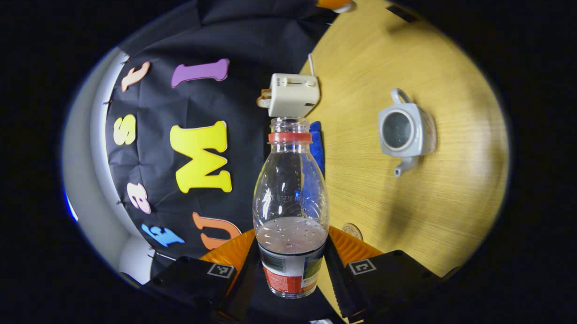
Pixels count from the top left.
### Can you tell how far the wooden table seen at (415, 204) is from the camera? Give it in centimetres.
14.7

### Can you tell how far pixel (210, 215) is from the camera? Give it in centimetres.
61.6

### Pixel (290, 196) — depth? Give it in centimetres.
9.0

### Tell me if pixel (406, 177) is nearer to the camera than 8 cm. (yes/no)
no

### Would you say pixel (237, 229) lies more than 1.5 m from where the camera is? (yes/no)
no

